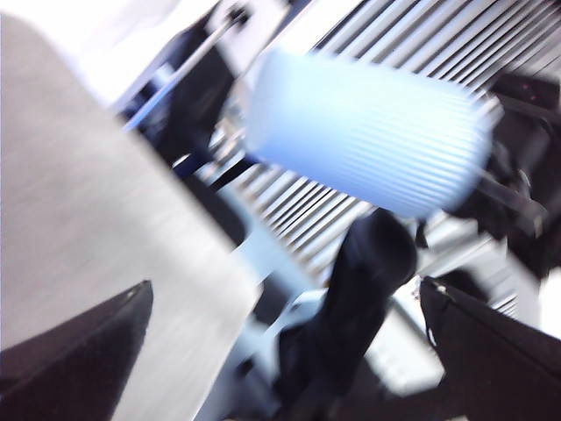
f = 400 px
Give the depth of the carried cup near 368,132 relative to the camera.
about 0.205 meters
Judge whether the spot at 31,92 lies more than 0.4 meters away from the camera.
yes
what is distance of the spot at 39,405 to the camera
about 0.080 meters
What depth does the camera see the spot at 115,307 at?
about 0.109 meters
